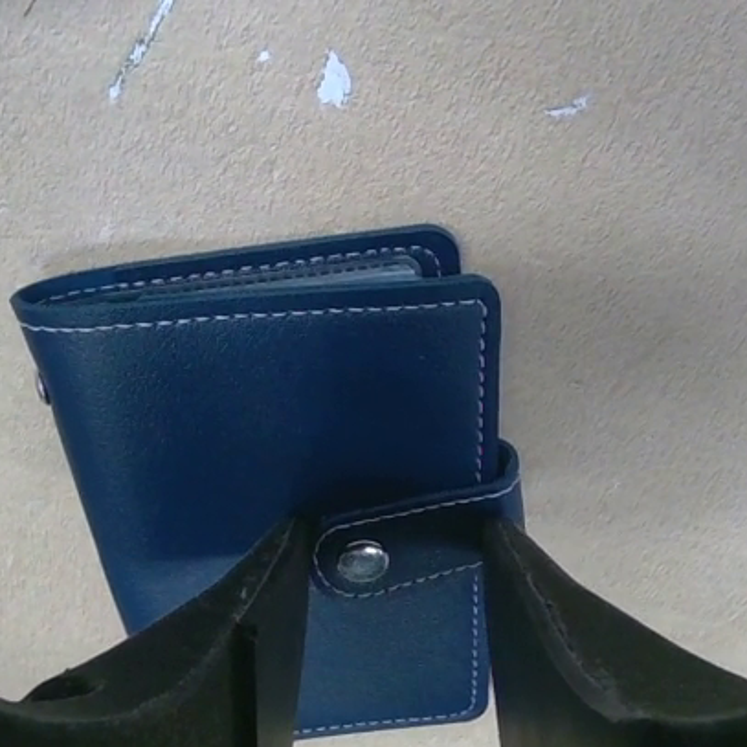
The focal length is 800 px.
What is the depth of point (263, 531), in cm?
14.8
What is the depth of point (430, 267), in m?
0.135
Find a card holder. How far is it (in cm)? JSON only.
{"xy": [267, 377], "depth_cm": 13.1}
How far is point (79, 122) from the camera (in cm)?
12.3
